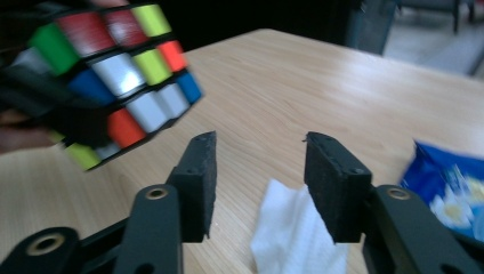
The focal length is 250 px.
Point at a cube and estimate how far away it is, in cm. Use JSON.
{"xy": [114, 69], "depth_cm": 10.4}
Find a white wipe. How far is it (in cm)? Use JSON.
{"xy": [297, 227], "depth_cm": 19.4}
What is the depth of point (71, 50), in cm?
9.6
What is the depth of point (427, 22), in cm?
285.2
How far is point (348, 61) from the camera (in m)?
0.446
